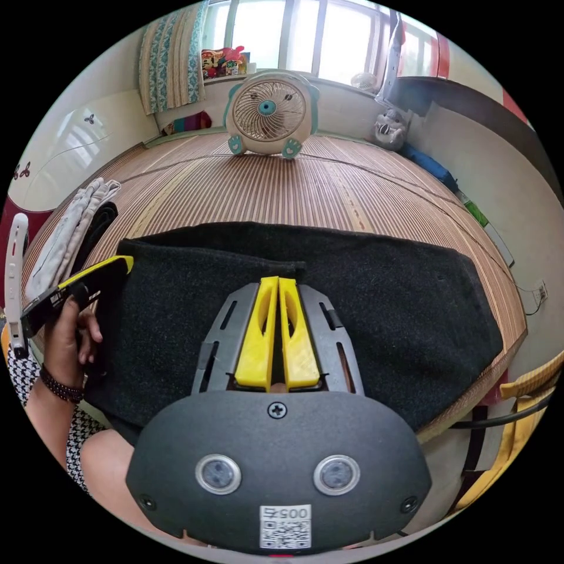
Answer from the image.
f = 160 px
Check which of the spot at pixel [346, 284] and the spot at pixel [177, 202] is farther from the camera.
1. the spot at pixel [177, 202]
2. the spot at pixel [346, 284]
1

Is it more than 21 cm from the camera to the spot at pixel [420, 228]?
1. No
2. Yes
2

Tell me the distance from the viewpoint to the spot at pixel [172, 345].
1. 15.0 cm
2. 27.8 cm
1

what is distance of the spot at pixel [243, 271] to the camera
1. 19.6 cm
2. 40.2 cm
1

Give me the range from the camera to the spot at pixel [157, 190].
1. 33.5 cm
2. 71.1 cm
1

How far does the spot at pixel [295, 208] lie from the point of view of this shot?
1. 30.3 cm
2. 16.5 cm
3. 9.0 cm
1

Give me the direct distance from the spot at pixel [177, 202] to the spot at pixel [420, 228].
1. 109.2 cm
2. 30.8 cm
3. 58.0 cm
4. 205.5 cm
3

